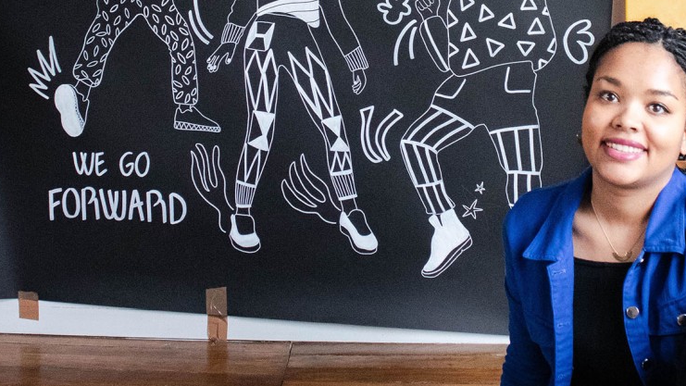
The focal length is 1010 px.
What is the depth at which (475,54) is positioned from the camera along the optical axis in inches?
109

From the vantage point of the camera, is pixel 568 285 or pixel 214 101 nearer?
pixel 568 285

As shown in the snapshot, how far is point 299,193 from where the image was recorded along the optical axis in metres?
2.90

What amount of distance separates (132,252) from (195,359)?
0.37m

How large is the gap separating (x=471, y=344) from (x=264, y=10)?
1.14m

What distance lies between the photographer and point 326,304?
296cm

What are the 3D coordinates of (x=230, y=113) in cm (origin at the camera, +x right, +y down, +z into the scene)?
(-32, -23, 289)

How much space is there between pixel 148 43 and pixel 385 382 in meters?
1.16

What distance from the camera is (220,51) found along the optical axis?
2866 mm

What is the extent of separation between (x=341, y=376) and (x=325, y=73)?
2.76 feet

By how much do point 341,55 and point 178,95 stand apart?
1.58 ft

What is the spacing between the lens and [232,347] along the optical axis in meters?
3.01

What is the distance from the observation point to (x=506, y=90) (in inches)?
110

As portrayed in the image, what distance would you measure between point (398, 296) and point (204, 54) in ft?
2.91

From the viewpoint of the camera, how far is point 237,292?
2988 millimetres

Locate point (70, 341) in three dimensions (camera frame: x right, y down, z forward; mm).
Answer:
(-804, 438, 3082)

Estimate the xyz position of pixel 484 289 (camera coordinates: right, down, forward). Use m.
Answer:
(0.41, 0.28, 2.89)

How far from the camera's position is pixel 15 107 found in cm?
298

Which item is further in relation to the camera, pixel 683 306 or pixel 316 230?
pixel 316 230

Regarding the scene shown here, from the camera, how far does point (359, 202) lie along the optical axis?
9.47 feet

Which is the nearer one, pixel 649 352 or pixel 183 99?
pixel 649 352
